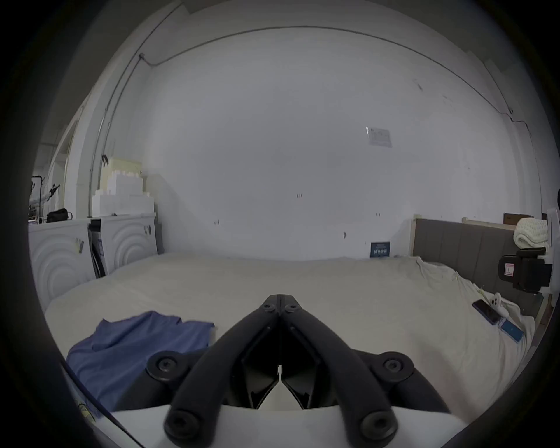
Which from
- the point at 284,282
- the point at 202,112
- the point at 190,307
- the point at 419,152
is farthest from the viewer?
the point at 202,112

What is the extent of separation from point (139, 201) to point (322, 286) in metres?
1.48

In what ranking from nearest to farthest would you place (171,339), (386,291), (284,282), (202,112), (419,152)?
(171,339)
(386,291)
(284,282)
(419,152)
(202,112)

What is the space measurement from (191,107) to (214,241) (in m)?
1.33

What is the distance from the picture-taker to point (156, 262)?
0.89 meters

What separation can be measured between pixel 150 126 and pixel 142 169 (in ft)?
1.71

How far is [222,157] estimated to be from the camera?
3.955 ft

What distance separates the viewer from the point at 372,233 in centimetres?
113.9

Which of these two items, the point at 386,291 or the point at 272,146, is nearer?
the point at 386,291

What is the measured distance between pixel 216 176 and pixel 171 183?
49.9cm

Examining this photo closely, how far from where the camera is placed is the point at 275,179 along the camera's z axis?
1.18 meters

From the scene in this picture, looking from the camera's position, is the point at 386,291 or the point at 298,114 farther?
the point at 298,114

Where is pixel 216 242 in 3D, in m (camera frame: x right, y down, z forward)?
(-0.518, 0.147, 1.267)

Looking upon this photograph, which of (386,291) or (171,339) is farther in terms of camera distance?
(386,291)

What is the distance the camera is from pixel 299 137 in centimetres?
113.4

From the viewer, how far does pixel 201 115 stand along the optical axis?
1195mm

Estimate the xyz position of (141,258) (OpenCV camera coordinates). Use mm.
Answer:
(-1111, 269, 998)

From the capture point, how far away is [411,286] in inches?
22.89

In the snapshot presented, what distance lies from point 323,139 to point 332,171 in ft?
0.87

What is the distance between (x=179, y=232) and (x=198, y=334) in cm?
121.4

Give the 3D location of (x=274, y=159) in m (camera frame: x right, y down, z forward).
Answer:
(-0.047, -0.487, 1.167)

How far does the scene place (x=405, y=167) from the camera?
1060 mm

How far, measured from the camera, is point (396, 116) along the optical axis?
1015mm
